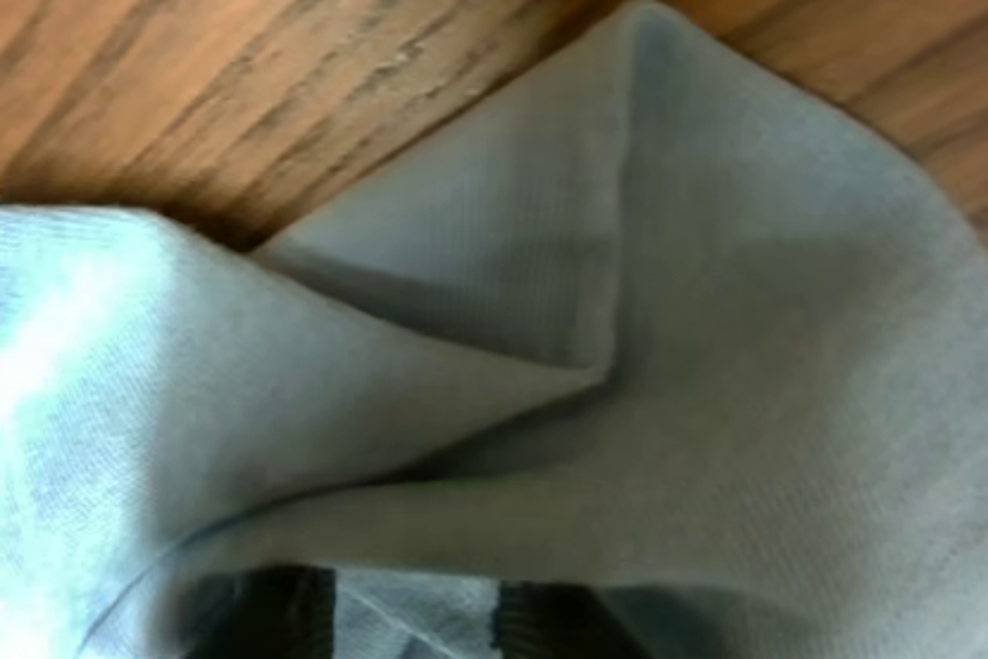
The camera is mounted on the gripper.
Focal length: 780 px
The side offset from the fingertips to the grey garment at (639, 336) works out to 0.022 m right.
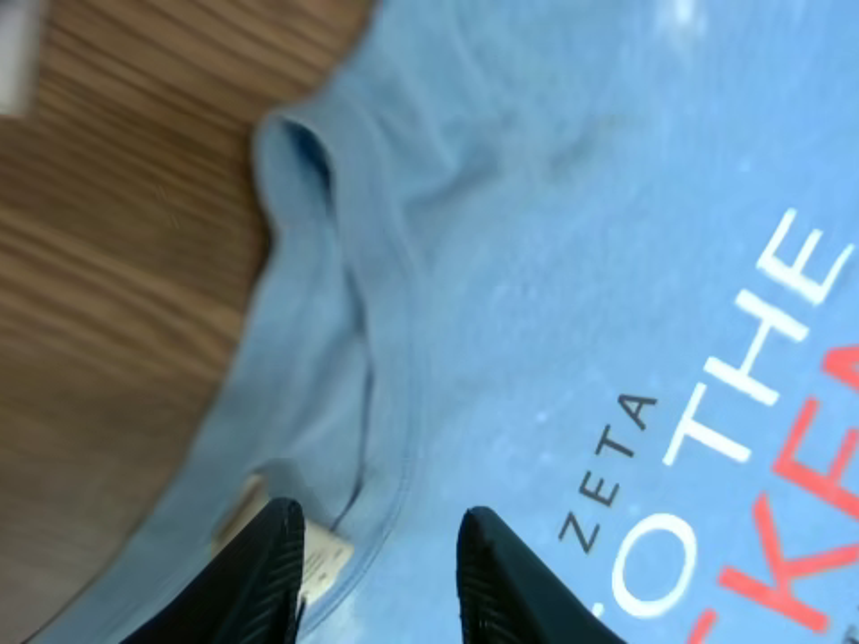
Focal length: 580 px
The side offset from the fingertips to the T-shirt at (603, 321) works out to 0.075 m right.
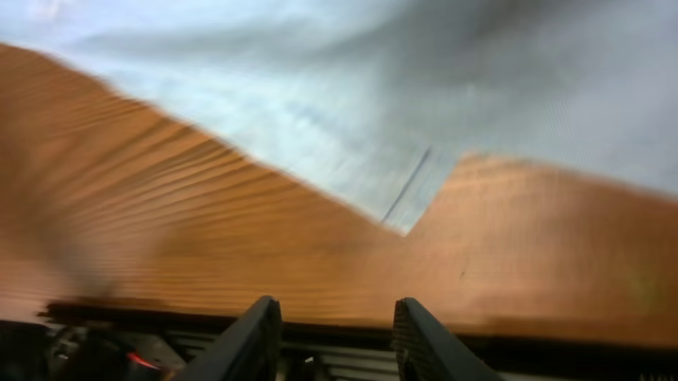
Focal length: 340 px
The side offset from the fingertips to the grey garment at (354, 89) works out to 0.008 m right.
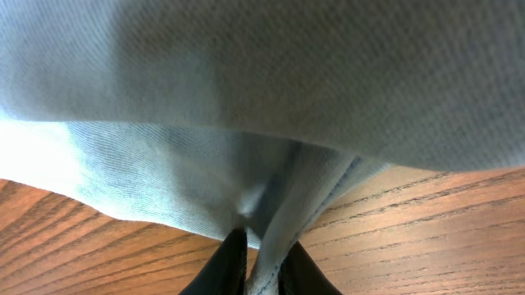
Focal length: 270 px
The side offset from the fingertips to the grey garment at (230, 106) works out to 0.005 m left.
